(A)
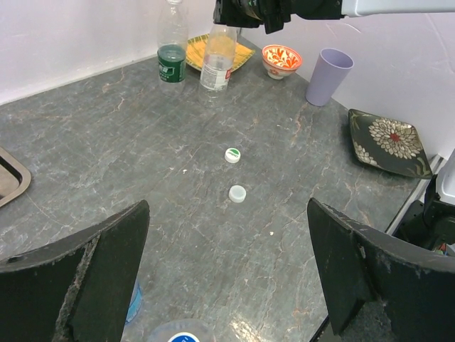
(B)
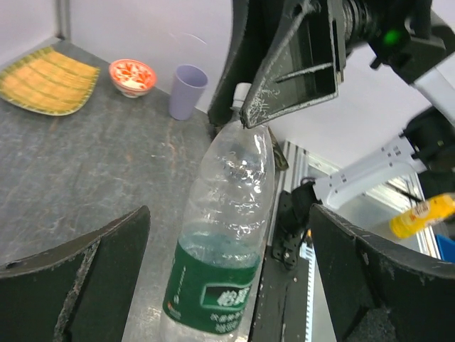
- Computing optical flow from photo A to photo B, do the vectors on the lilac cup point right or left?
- Left.
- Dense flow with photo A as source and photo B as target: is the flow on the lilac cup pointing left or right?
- Left.
